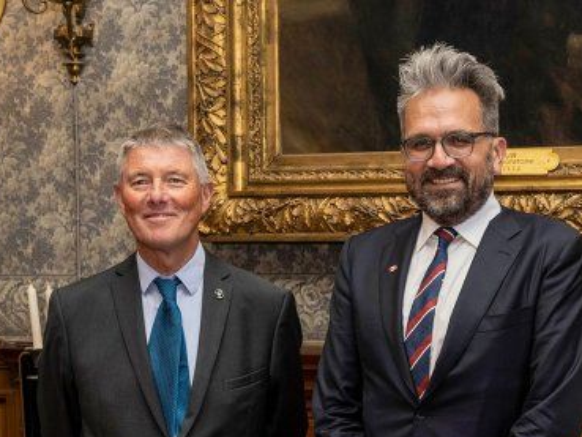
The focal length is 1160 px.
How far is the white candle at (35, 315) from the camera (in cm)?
364.3
